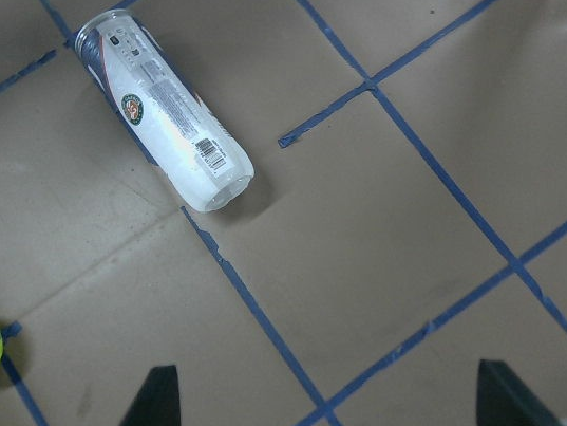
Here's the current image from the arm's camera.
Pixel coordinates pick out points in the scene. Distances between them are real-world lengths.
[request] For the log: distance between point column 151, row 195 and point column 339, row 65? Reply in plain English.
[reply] As the crow flies, point column 151, row 195 to point column 339, row 65 is 24.9cm.
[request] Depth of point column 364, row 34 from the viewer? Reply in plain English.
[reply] The image puts point column 364, row 34 at a depth of 53.5cm.
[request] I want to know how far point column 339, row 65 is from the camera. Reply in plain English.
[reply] The camera depth at point column 339, row 65 is 53.2cm.
